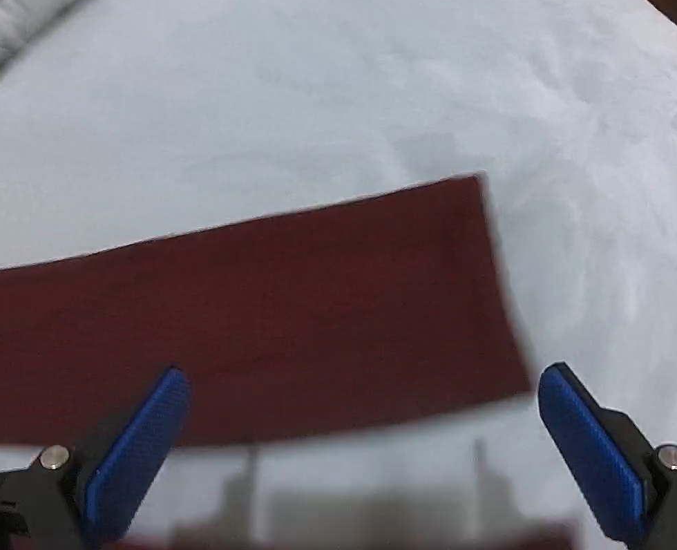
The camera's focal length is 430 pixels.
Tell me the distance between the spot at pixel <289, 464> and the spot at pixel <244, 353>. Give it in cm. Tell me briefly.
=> About 6.1 cm, straight-line.
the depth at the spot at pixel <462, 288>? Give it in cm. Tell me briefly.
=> Roughly 21.2 cm.
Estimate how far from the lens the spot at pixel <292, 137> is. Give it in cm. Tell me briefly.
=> Estimated at 31.2 cm.
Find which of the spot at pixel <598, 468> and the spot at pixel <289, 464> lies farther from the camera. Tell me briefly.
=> the spot at pixel <289, 464>
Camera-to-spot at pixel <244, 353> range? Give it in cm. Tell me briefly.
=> That's 21.4 cm.
